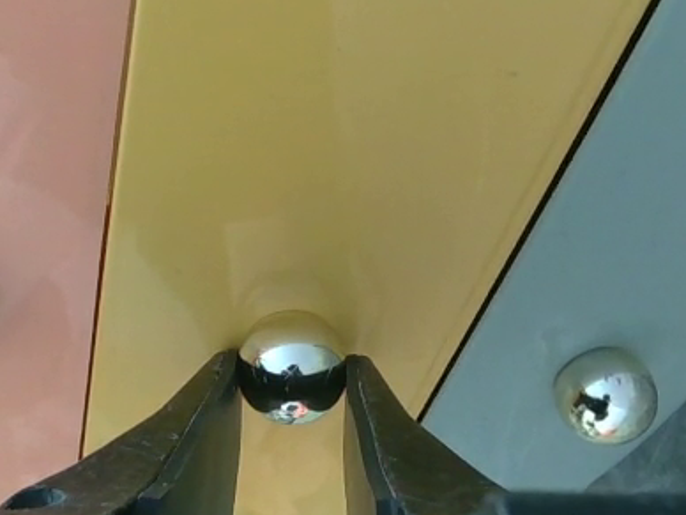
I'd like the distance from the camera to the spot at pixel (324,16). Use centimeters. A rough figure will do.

11 centimeters

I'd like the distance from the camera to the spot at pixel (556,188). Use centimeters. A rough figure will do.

13 centimeters

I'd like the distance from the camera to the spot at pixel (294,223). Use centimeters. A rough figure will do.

13 centimeters

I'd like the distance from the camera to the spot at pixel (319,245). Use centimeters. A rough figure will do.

13 centimeters

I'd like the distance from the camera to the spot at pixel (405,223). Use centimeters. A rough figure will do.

13 centimeters

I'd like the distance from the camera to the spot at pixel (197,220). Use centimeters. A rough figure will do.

13 centimeters

